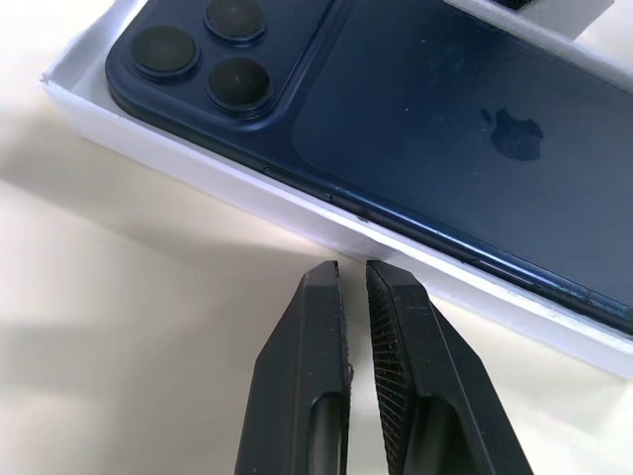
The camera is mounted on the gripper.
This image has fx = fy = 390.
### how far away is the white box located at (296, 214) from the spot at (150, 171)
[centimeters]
They're about 4.3 centimeters apart.

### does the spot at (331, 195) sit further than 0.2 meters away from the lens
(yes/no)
No

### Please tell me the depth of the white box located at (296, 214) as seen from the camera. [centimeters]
The white box located at (296, 214) sits about 9.4 centimeters away.

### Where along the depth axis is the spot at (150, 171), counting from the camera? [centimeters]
The camera is 10.5 centimeters from the spot at (150, 171).

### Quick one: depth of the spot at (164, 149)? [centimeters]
Depth: 9.1 centimeters.

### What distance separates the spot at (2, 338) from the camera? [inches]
Looks like 3.5 inches.

